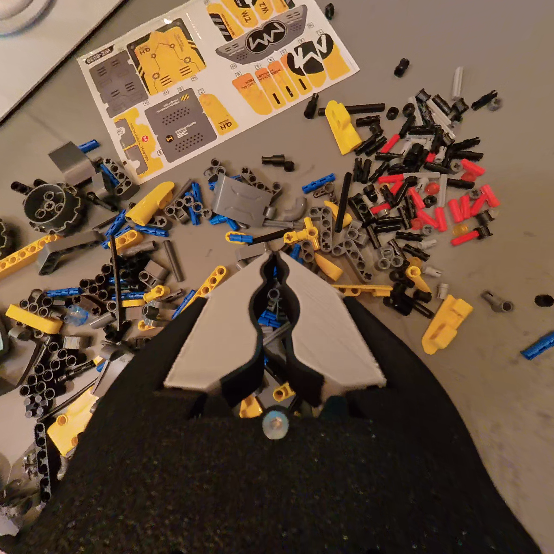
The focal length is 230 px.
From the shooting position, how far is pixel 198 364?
2.72 inches

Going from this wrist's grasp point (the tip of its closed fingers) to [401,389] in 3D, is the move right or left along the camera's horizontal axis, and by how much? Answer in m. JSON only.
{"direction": "right", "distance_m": 0.034}

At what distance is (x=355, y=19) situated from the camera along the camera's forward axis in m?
0.180

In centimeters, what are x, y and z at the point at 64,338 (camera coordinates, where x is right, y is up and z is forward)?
(-14.3, -4.1, 15.6)

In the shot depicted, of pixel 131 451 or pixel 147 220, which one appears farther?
pixel 147 220

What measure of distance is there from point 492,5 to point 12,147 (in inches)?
15.19

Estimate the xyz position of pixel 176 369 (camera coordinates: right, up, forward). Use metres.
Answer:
(-0.029, -0.027, 0.068)

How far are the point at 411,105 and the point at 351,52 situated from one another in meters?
0.065

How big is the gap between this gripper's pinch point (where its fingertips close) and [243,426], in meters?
0.112

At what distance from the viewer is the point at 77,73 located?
19.2cm

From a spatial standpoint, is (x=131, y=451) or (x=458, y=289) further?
(x=458, y=289)

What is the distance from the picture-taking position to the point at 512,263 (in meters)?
0.150

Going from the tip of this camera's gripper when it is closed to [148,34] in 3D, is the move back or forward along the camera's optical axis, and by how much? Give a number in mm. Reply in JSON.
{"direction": "forward", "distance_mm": 39}

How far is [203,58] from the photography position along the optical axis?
0.609 ft

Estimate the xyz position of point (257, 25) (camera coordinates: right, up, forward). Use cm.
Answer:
(-1.6, 20.1, 18.5)

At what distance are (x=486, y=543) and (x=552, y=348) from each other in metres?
0.169

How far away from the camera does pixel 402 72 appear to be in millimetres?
168

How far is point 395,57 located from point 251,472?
0.257m

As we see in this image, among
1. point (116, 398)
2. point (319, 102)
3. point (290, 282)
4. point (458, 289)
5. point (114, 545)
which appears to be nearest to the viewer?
point (114, 545)

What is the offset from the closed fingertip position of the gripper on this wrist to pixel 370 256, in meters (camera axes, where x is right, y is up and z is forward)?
(0.063, 0.000, 0.004)

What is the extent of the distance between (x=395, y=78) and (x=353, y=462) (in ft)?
0.767

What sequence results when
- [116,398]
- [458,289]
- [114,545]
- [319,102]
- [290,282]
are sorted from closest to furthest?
[114,545], [116,398], [290,282], [458,289], [319,102]

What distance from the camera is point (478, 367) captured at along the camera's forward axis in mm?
144

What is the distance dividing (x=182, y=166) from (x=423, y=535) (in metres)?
0.209

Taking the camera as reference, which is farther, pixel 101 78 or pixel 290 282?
pixel 101 78

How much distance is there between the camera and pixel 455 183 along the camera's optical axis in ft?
0.508

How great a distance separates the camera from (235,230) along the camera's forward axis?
0.537 ft
